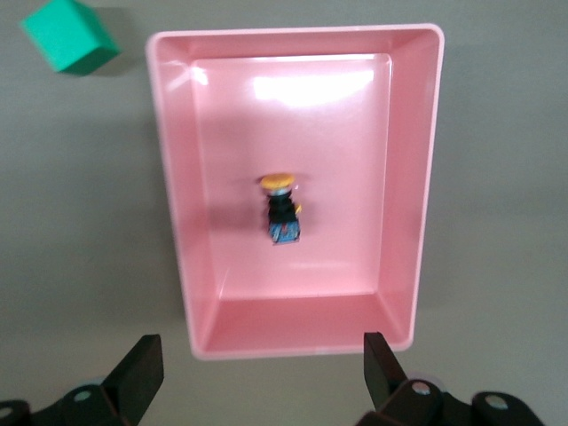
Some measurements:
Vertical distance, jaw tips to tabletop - 0.267 m
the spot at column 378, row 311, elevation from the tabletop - 0.037 m
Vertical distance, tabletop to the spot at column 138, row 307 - 0.000 m
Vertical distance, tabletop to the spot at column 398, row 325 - 0.073 m
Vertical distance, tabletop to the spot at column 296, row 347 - 0.090 m
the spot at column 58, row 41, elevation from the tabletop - 0.047 m
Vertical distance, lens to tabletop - 0.403 m
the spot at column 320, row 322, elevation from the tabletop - 0.052 m
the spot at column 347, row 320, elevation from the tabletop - 0.051 m
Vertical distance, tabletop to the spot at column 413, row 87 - 0.055 m
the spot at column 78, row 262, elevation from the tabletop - 0.000 m
